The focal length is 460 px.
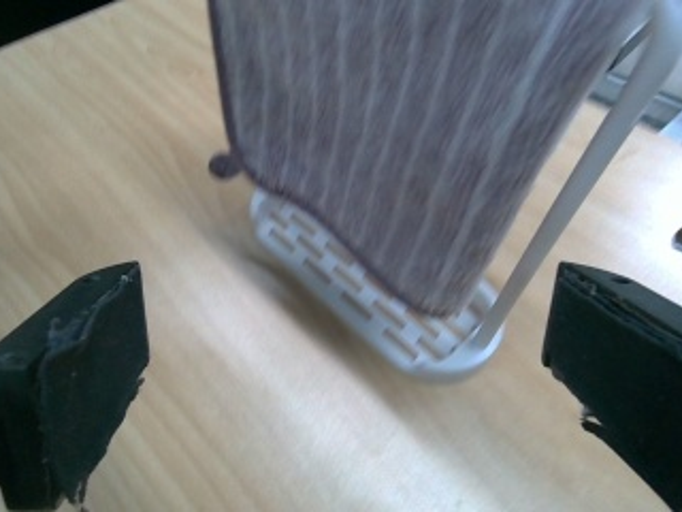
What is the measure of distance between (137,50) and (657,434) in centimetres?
47.1

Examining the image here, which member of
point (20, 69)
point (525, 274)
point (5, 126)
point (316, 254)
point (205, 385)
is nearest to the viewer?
point (525, 274)

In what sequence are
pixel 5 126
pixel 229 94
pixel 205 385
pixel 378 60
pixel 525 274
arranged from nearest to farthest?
pixel 378 60, pixel 525 274, pixel 229 94, pixel 205 385, pixel 5 126

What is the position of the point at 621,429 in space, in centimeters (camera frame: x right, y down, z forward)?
(4.5, 2.8, 7.8)

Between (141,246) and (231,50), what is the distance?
0.146m

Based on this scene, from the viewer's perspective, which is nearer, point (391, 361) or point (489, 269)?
point (391, 361)

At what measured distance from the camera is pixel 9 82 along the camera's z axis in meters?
0.385

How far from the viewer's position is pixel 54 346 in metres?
0.060

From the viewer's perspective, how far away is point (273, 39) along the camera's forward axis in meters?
0.177

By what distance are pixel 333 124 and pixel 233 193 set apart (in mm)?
149

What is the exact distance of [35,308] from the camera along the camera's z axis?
0.840ft

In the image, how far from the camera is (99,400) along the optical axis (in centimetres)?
7.0

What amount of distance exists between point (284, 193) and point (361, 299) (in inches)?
3.11

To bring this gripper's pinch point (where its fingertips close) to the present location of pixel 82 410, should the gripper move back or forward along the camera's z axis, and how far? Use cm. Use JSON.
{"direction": "back", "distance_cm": 4.8}

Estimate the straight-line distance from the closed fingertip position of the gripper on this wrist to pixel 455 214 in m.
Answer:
0.064

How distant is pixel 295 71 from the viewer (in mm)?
180

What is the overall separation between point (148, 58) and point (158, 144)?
121 millimetres

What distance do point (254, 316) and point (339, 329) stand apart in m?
0.048

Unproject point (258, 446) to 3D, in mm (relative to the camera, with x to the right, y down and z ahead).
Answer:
(-39, 91, 218)

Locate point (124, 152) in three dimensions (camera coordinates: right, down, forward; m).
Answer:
(-0.162, -0.078, 0.335)

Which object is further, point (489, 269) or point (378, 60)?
point (489, 269)

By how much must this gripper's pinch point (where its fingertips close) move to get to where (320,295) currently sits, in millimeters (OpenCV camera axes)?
(-12, 16, 153)

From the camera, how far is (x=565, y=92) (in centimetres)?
12.5

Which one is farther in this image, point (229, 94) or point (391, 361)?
point (391, 361)

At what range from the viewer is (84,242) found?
0.939 ft

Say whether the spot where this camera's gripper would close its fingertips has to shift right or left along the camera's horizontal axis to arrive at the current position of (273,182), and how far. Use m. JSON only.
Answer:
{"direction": "left", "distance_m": 0.033}

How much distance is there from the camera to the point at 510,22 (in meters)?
0.122
